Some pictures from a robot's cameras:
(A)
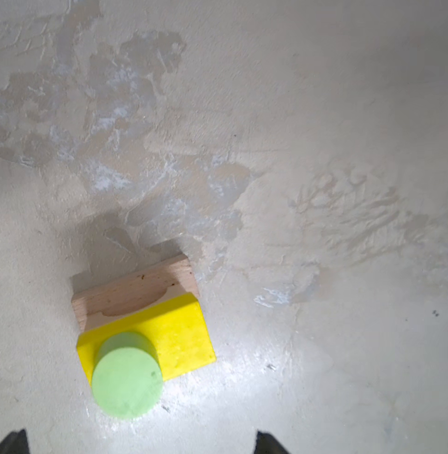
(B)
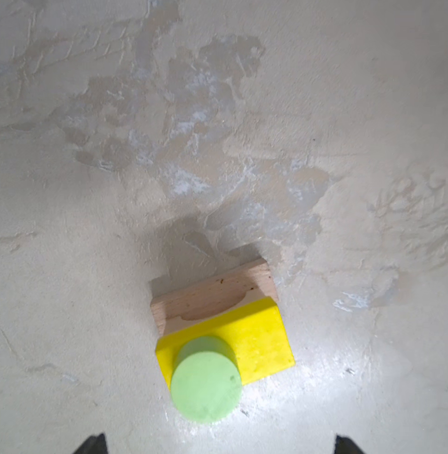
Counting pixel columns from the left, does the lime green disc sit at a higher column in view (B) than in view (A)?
Yes
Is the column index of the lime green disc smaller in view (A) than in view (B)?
Yes
